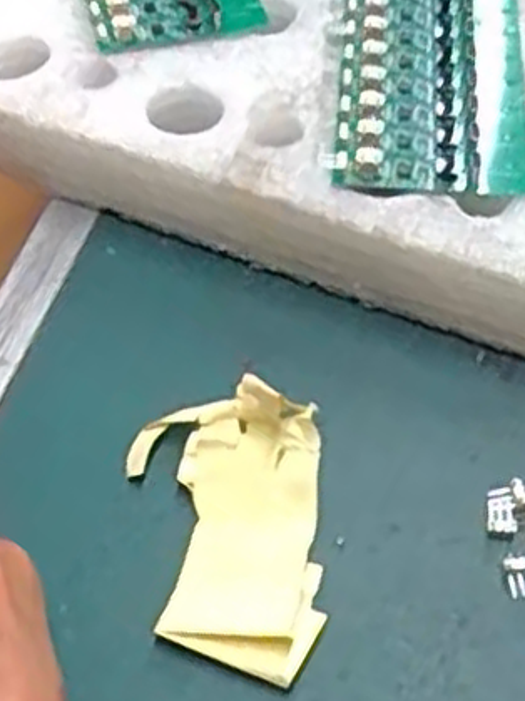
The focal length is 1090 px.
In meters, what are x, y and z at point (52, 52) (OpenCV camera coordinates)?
(-0.076, -0.108, 0.392)

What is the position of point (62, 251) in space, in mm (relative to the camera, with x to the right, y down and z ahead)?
(-69, -34, 372)

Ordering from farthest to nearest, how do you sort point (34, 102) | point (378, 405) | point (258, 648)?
1. point (34, 102)
2. point (378, 405)
3. point (258, 648)

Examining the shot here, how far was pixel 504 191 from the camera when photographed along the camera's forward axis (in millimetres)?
344

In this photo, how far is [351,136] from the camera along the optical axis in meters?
0.349

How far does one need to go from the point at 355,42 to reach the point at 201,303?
0.107m

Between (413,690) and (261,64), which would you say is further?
(261,64)

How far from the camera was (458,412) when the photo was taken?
33.0cm

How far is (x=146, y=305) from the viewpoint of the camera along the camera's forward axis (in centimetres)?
35.9

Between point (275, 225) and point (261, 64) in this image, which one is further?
point (261, 64)

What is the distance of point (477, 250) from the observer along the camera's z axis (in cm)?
32.4

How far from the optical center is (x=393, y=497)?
0.310 meters

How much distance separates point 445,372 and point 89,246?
129 mm

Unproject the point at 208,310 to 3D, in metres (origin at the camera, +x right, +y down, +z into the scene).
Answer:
(-0.018, -0.013, 0.357)

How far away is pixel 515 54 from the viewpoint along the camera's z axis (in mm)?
383

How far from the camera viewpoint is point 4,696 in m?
0.217

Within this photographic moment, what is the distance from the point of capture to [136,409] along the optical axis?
33.1 centimetres

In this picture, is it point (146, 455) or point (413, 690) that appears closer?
point (413, 690)

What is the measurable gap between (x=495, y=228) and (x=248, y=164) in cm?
8.1

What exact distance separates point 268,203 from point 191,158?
31 millimetres

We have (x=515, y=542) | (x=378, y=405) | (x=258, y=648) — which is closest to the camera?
(x=258, y=648)

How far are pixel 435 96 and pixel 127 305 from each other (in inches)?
4.89
